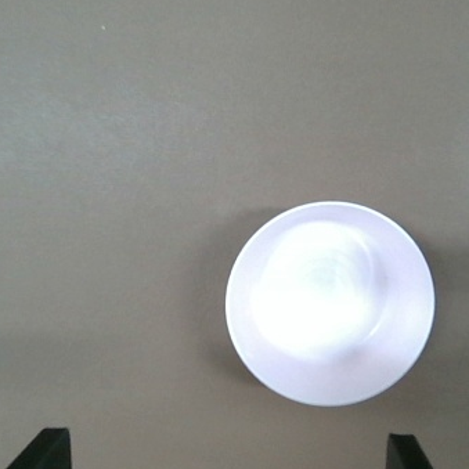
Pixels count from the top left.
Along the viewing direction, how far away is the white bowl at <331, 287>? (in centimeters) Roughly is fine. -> 35 centimeters
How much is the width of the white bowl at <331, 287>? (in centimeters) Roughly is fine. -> 12 centimeters
